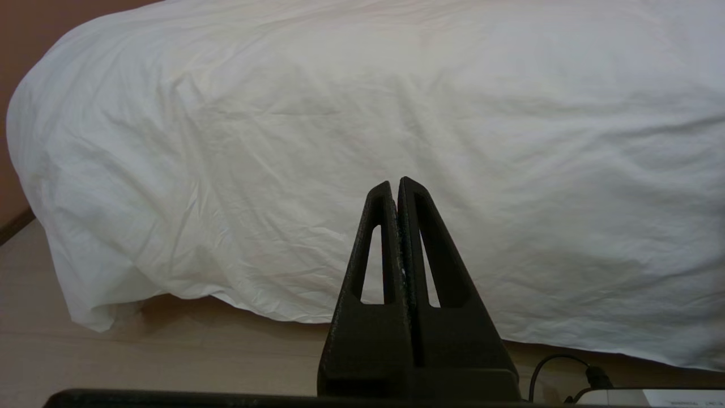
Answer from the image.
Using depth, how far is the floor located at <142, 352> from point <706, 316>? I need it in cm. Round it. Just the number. 105
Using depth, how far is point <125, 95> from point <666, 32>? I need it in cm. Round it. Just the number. 73
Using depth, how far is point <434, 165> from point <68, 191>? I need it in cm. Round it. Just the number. 54
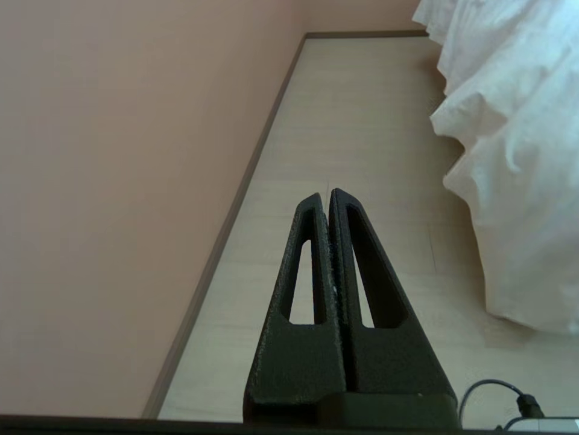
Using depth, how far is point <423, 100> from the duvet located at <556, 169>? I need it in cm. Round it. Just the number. 130
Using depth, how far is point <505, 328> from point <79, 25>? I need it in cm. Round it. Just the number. 93
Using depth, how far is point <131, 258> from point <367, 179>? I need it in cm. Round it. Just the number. 87
